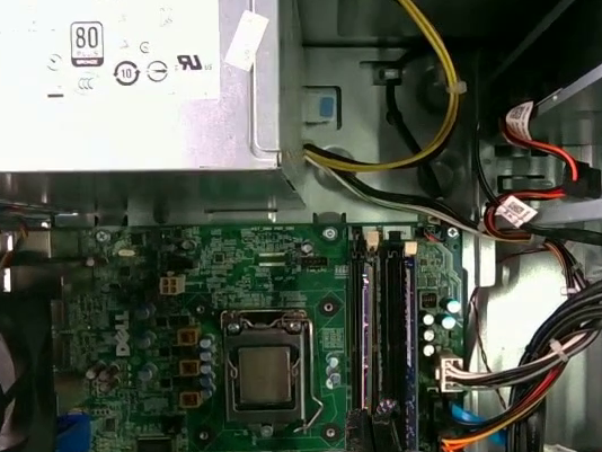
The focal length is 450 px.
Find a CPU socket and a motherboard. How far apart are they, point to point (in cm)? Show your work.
CPU socket: pixel (265, 340), depth ≈ 25.8 cm
Motherboard: pixel (206, 340), depth ≈ 25.5 cm
Difference in the image plane ≈ 3.3 cm
Depth difference = 25.8 - 25.5 = 0.3 cm
Total distance = sqrt(difference in the image plane^2 + depth difference^2) = sqrt(3.3^2 + 0.3^2) = 3.3 cm
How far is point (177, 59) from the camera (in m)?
0.119
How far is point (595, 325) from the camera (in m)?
0.211
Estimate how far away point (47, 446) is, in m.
0.206
